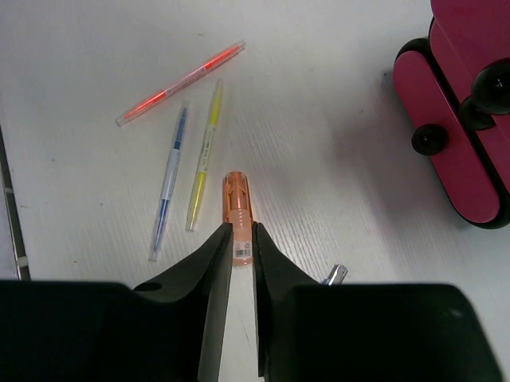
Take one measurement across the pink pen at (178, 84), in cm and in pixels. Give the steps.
Real size ≈ 15.2 cm
Edges: (118, 123), (243, 43)
Size in pixels = sqrt((243 - 118)^2 + (123 - 43)^2) = 148 px
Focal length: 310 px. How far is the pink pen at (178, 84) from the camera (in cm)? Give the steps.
Distance from the camera = focal length * real size / size in pixels = 310 * 15.2 / 148 = 31.8 cm
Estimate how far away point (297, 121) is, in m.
0.319
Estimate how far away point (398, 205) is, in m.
0.313
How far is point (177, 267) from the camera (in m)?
0.092
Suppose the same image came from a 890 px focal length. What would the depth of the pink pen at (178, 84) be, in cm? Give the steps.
Distance from the camera = focal length * real size / size in pixels = 890 * 15.2 / 148 = 91.4 cm
